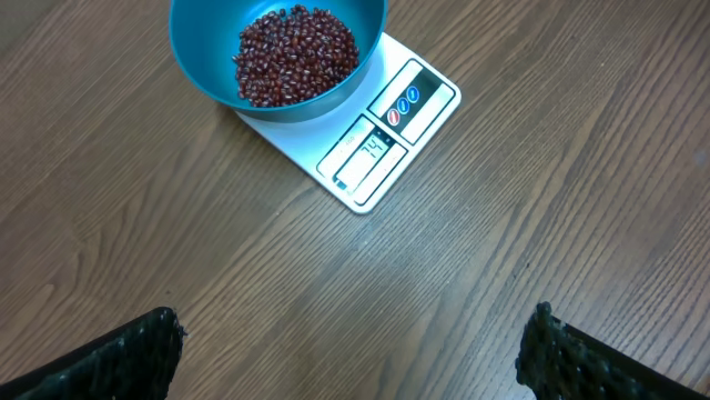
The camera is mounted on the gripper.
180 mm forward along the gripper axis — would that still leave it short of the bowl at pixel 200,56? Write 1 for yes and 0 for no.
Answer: 1
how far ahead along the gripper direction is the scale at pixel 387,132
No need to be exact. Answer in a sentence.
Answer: The approach-axis offset between the TCP and the scale at pixel 387,132 is 253 mm.
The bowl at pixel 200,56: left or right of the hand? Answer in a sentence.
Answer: To line up with the bowl at pixel 200,56, the gripper must shift left.
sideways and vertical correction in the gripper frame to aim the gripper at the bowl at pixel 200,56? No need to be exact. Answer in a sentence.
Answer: To center the bowl at pixel 200,56 on the tool axis, the gripper moves 129 mm left and 50 mm up.
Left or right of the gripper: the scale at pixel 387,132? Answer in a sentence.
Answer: To line up with the scale at pixel 387,132, the gripper must shift right.
